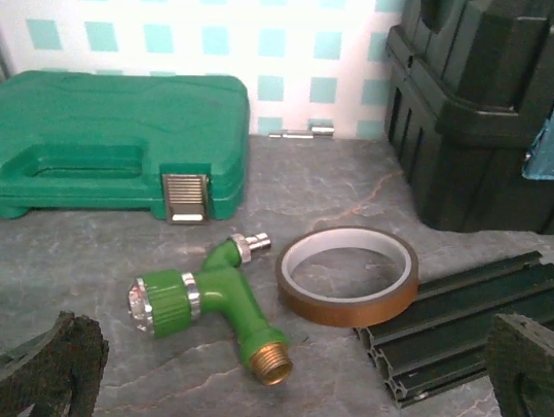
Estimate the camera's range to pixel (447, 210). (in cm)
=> 31.3
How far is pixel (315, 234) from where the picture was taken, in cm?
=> 30.0
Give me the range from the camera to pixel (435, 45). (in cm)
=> 30.0
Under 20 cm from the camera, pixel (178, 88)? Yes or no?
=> no
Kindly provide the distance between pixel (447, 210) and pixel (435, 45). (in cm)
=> 12.7
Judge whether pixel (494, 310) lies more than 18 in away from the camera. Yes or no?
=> no
